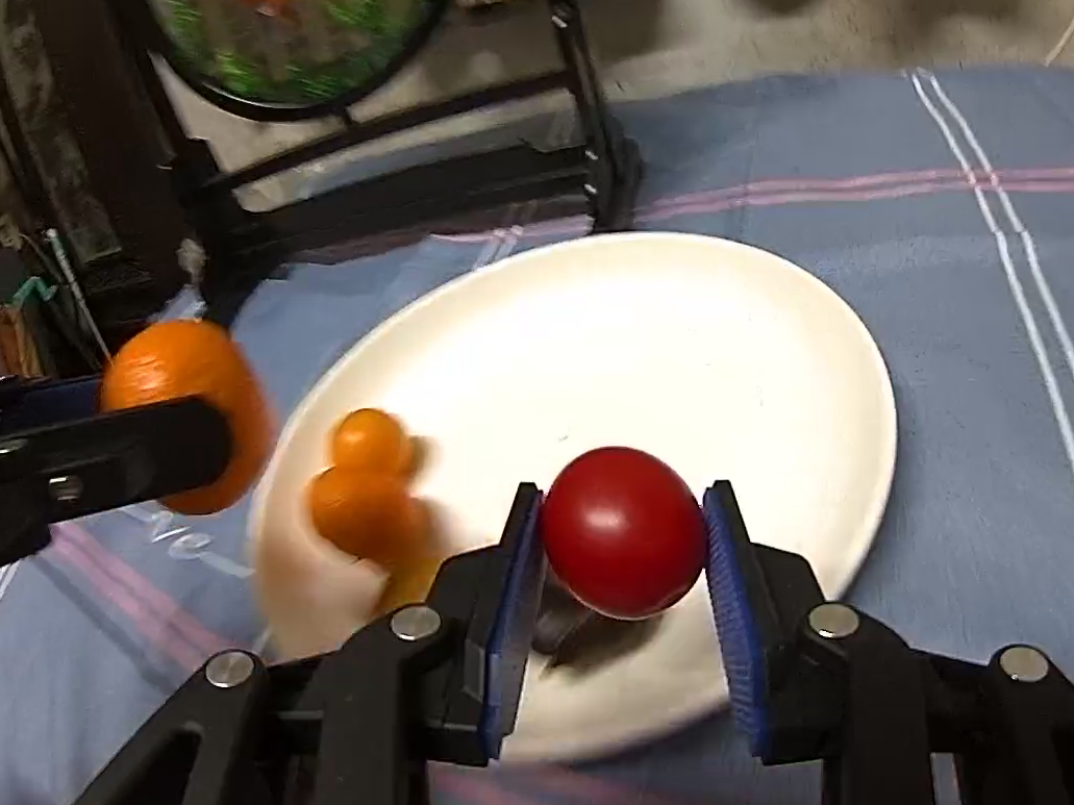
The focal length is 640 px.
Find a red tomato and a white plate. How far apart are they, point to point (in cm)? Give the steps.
Red tomato: pixel (621, 521), depth ≈ 10.5 cm
White plate: pixel (714, 356), depth ≈ 27.2 cm
Gap across the image ≈ 4.4 cm
Depth gap = 27.2 - 10.5 = 16.7 cm
Straight-line distance = √(gap across the image² + depth gap²) = √(4.4² + 16.7²) = 17.3 cm
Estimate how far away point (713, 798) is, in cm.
14.1
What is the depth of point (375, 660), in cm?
6.8
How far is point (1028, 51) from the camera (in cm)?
78.2
